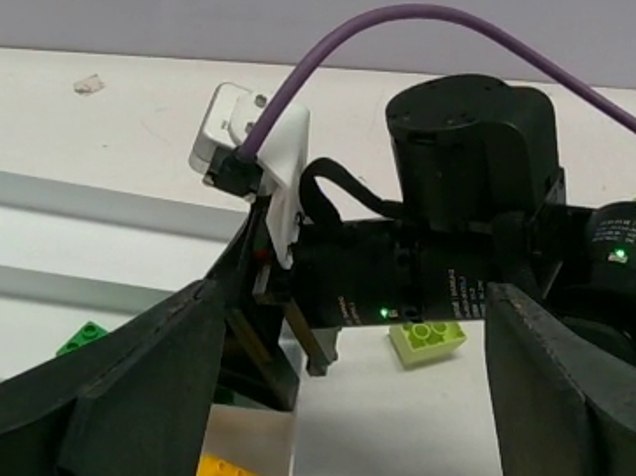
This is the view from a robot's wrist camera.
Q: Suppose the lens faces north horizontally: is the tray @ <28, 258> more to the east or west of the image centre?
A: West
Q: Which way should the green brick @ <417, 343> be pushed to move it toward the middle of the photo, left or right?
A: Left
